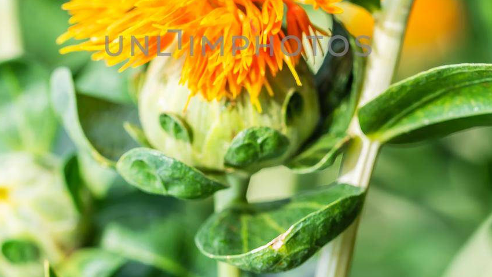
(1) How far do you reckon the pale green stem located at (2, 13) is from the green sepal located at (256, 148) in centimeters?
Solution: 10.3 cm
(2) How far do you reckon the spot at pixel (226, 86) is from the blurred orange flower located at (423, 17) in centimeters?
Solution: 13.5 cm
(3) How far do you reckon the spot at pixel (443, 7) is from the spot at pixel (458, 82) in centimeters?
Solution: 13.8 cm
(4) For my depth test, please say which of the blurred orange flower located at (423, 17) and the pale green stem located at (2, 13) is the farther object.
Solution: The blurred orange flower
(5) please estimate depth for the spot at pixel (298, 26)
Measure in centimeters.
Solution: 17.4 cm
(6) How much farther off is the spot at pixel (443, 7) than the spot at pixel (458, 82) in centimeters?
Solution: 13.6 cm
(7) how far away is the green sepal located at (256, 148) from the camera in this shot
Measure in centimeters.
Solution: 17.2 cm
